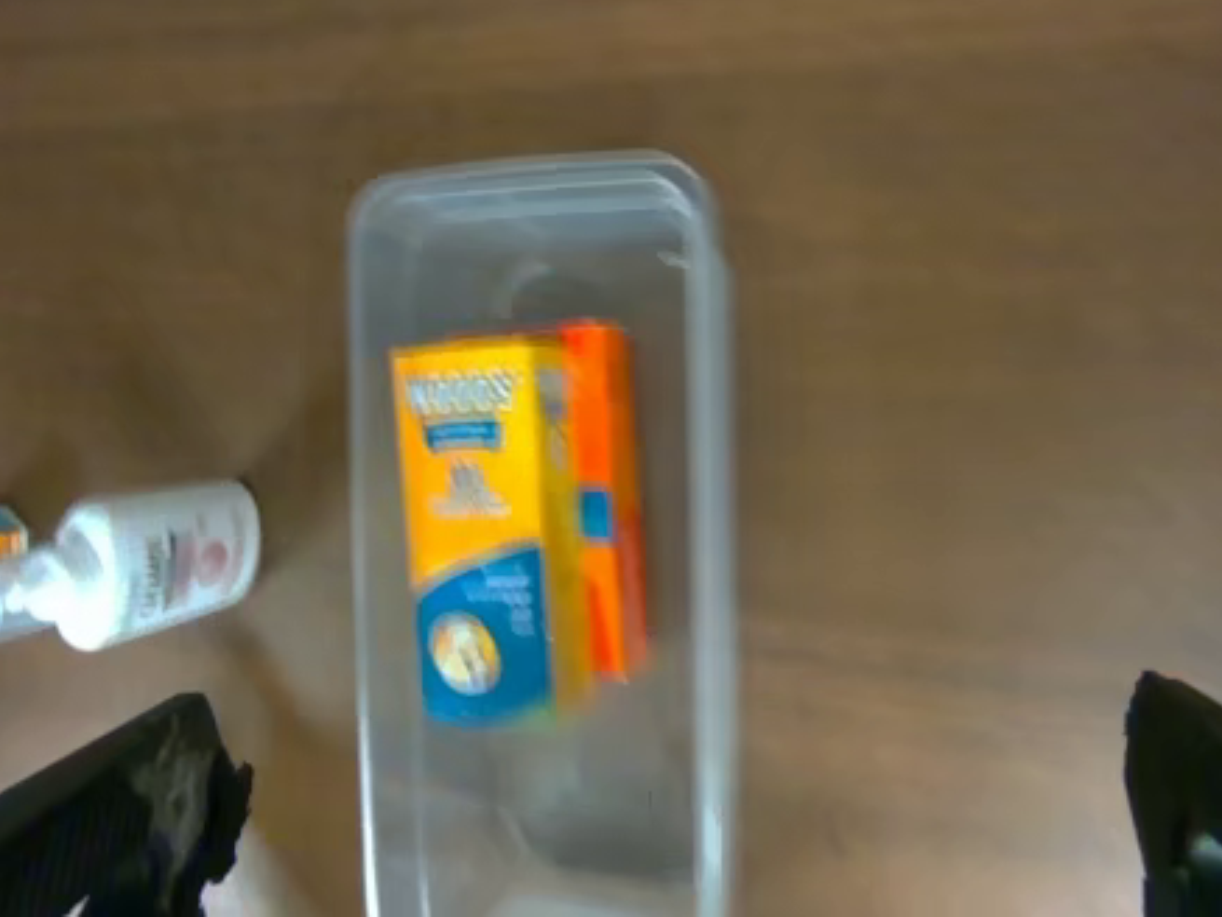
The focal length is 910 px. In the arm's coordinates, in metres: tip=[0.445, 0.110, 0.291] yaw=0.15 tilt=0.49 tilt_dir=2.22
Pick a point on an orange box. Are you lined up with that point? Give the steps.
Orange box: at (599, 398)
Where the gripper would land: (819, 489)
Error right in the image ≈ -0.083 m
Error up in the image ≈ 0.039 m
Image right, in the arm's axes = (cos(yaw), sin(yaw)) = (cos(0.15), sin(0.15)) = (0.989, 0.149)
Image up, in the arm's axes = (-sin(yaw), cos(yaw)) = (-0.149, 0.989)
Move = error right × image right + error up × image up = -0.083 × (0.989, 0.149) + 0.039 × (-0.149, 0.989) = (-0.088, 0.026) m
Goal = tip + move = (0.445, 0.110) + (-0.088, 0.026) = (0.357, 0.136) m
Distance to move = √((-0.088)² + 0.026²) = 0.092 m
Lined up (within 0.02 m)? 0.092 ≥ 0.02, so no
